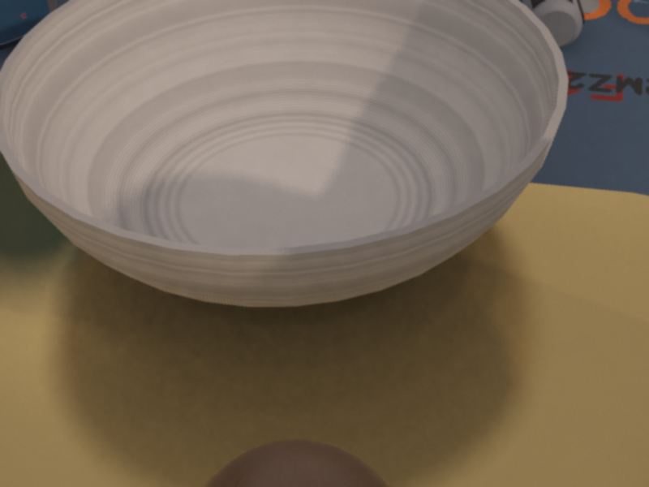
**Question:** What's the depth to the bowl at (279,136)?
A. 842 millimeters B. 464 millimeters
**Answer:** B

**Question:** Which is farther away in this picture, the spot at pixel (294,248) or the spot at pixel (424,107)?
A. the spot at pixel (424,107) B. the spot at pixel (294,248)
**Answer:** A

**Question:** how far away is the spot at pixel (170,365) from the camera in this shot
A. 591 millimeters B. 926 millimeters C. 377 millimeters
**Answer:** C

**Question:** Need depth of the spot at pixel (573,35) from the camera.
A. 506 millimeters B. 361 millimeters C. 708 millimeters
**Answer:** A

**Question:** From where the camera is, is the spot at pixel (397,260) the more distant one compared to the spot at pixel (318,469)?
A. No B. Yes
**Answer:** B

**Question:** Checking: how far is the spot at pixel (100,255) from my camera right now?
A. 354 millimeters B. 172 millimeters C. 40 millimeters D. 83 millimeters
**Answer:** A

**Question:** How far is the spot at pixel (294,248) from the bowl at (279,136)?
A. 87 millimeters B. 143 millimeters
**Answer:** B

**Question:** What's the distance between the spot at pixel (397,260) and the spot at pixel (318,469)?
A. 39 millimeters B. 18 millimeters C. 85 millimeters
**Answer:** C

